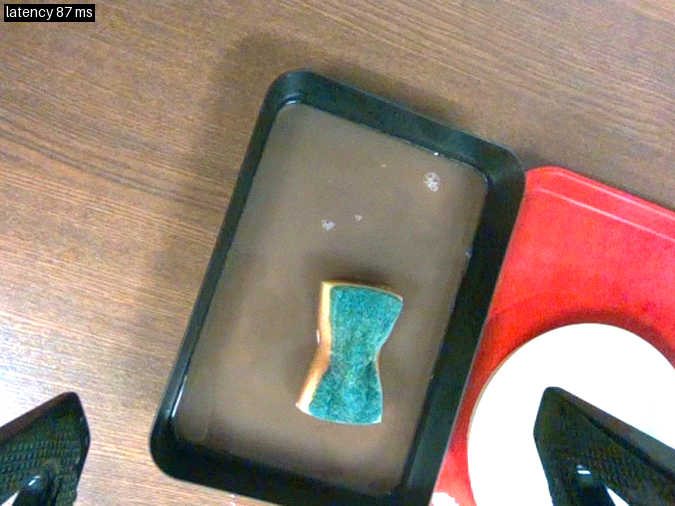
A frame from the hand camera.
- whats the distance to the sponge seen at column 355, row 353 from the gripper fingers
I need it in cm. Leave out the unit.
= 21.1
